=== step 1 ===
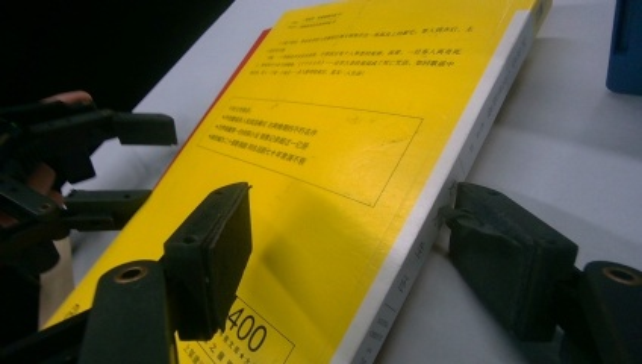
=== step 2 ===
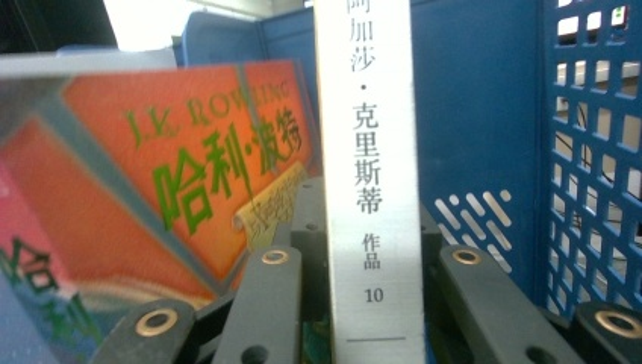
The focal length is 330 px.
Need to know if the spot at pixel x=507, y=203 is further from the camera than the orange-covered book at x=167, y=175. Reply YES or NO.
YES
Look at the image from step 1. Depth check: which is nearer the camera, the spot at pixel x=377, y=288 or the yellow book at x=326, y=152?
the spot at pixel x=377, y=288
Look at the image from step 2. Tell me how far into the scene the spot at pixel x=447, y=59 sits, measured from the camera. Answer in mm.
198 millimetres
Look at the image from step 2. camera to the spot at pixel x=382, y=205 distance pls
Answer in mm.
64 millimetres
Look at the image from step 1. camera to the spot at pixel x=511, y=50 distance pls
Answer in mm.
108 millimetres
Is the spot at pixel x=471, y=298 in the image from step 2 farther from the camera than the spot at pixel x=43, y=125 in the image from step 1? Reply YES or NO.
NO
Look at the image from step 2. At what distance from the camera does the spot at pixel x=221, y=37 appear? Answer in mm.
167 millimetres
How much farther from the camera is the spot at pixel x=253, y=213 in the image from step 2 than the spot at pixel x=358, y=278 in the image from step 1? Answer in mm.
53 millimetres
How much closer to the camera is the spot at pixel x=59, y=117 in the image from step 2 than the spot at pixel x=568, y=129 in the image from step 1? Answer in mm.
41 millimetres
